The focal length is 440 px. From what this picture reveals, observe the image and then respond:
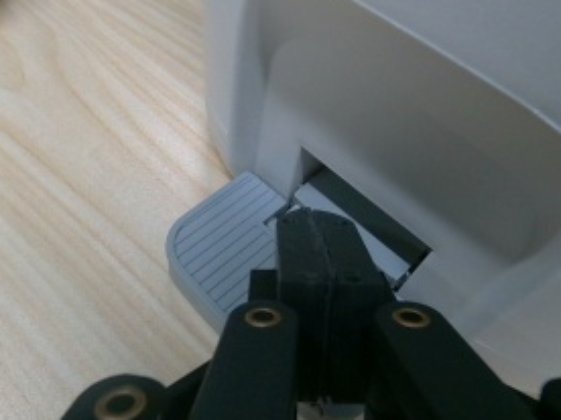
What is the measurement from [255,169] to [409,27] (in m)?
0.070

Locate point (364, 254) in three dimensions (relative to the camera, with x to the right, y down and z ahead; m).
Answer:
(0.016, 0.009, 0.085)

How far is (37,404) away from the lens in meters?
0.094

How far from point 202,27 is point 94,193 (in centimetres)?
9.9

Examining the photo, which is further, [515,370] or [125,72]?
[125,72]

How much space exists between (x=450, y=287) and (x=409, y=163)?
3.2 cm

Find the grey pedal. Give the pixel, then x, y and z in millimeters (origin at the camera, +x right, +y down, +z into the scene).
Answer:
[234,242], at (-12, 8, 113)

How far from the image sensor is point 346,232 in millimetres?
94

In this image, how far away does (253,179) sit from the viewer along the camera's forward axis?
0.125 metres

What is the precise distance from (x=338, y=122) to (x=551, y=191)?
43 mm

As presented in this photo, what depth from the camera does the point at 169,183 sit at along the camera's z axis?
0.451 ft

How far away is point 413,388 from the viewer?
0.186 feet

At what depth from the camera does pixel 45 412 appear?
9.4 centimetres

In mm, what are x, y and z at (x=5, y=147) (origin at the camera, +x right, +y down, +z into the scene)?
(-86, -20, 136)

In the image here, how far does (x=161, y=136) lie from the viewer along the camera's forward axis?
149mm

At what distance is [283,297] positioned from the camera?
7.6 centimetres

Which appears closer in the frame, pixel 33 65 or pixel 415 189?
pixel 415 189

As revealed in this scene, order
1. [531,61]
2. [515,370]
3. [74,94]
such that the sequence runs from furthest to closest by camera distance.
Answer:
[74,94] → [515,370] → [531,61]
